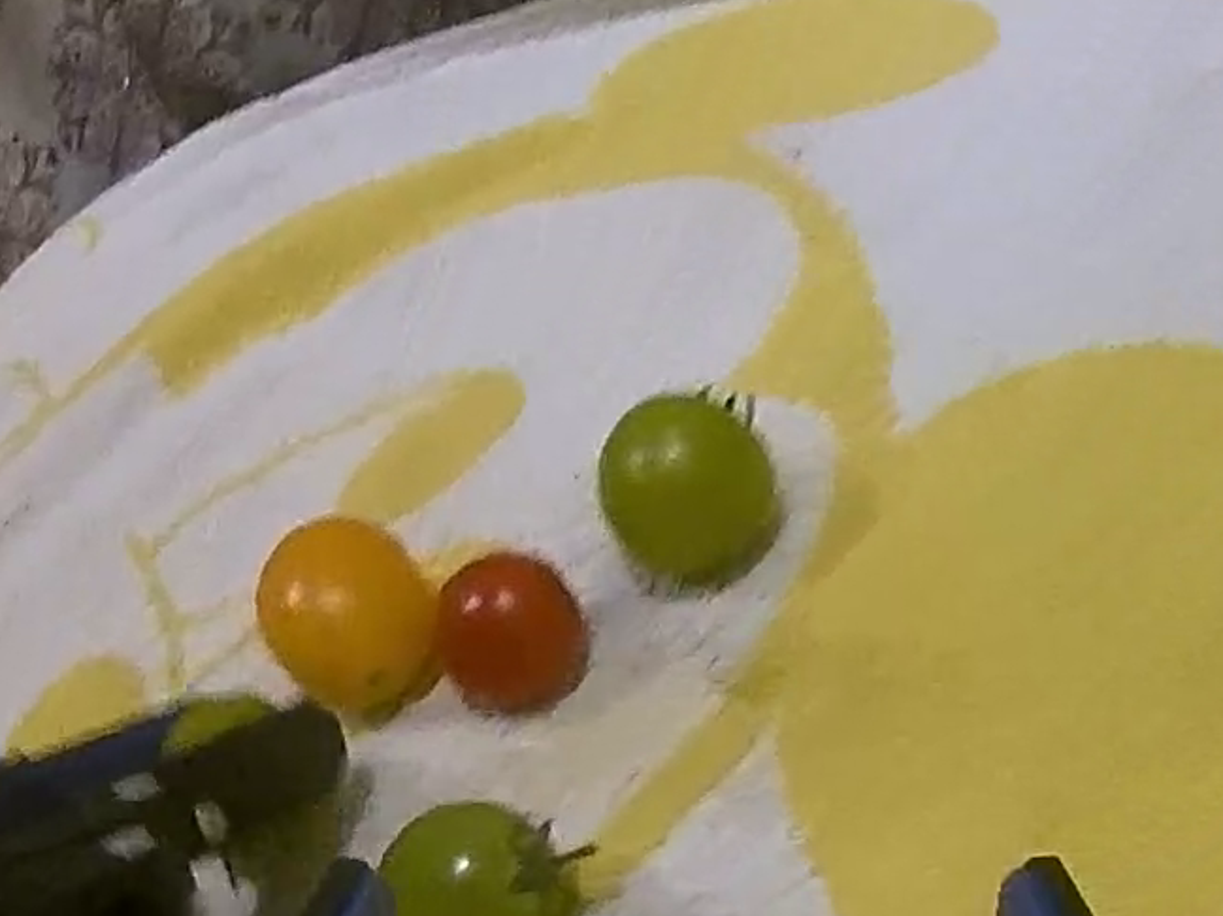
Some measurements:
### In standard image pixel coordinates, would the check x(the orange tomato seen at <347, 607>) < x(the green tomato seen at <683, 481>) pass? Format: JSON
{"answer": "yes"}

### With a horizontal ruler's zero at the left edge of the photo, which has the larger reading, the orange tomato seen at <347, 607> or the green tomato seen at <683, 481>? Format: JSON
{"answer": "the green tomato"}

